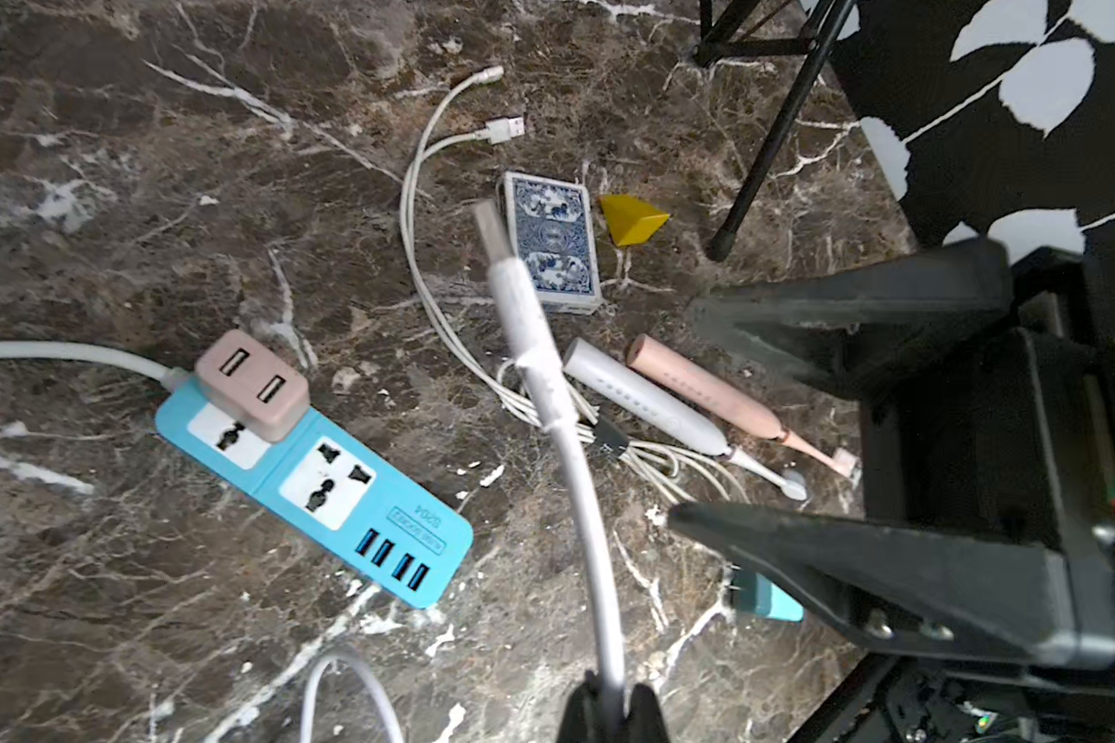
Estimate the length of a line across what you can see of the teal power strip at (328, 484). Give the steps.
Physical size ≈ 15.7 cm
Edges: (183, 384), (454, 572)
Size in pixels = sqrt((454 - 183)^2 + (572 - 384)^2) = 330 px
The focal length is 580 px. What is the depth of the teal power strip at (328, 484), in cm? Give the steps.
Distance = focal length * physical size / size in pixels = 580 * 15.7 / 330 = 27.6 cm
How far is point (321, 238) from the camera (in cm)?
35.7
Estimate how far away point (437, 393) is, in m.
0.363
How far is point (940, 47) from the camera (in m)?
0.651
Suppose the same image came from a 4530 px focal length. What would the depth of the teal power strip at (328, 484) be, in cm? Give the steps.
Distance = focal length * physical size / size in pixels = 4530 * 15.7 / 330 = 215.5 cm
